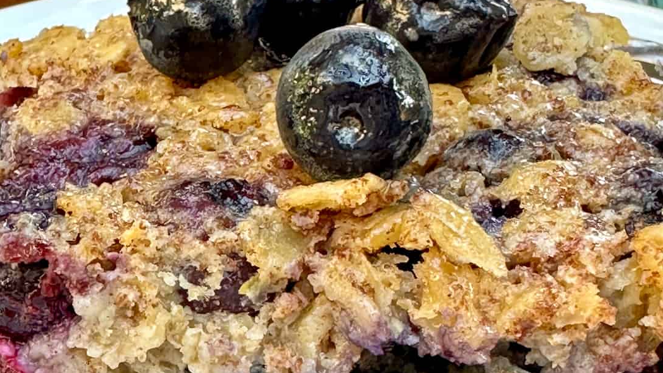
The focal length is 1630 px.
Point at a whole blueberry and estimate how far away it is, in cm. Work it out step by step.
Location: (354, 105)
Opposite edges: (277, 118), (428, 91)
Size in pixels = √((428 − 277)² + (118 − 91)²) = 153 px
Actual size ≈ 1.4 cm
Distance = focal length × actual size / size in pixels = 1630 × 1.4 / 153 = 14.9 cm
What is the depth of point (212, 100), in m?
0.169
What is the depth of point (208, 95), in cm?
17.0
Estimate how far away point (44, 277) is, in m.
0.147
